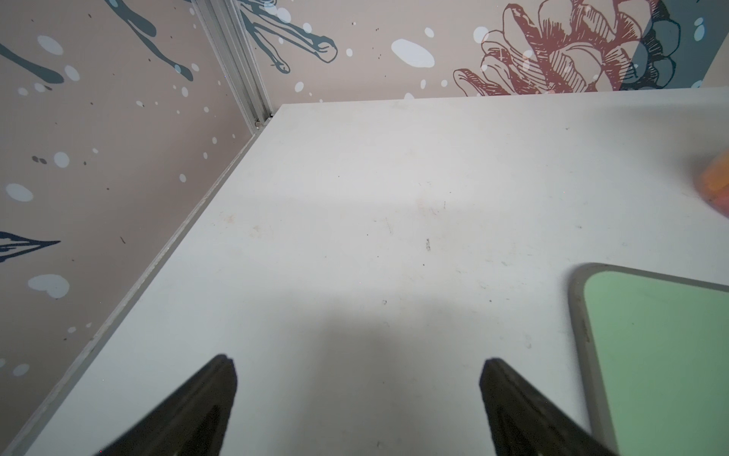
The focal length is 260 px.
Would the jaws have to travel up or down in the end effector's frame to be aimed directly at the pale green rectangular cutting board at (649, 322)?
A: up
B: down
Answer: B
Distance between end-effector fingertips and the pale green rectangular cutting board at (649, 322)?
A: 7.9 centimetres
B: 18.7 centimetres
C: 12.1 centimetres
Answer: B
